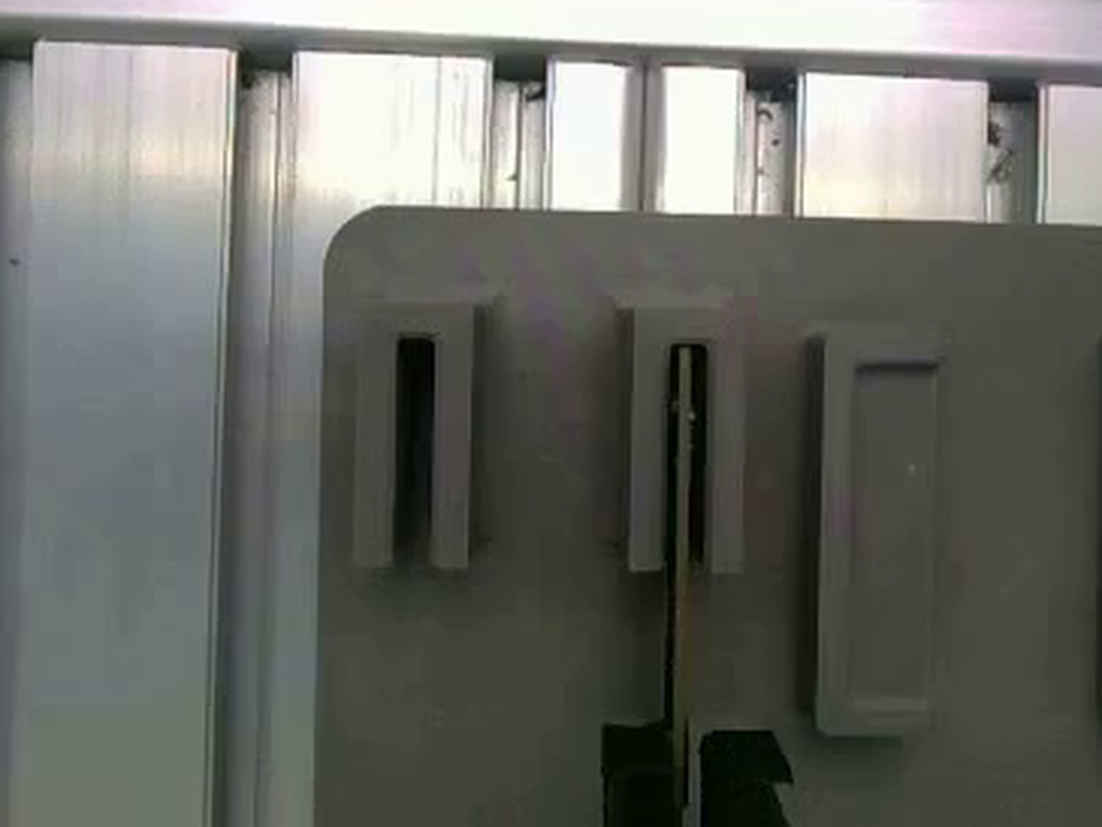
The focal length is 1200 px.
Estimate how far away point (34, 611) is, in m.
0.18
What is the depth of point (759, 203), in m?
0.19
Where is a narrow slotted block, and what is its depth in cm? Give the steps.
Position in the image: (877, 378)
Endpoints: (878, 333), (878, 734)
Size in pixels = 734 - 333 = 401 px
Real size ≈ 5.8 cm
Distance from the camera = focal length × real size / size in pixels = 1200 × 5.8 / 401 = 17.4 cm
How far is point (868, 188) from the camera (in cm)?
19.1
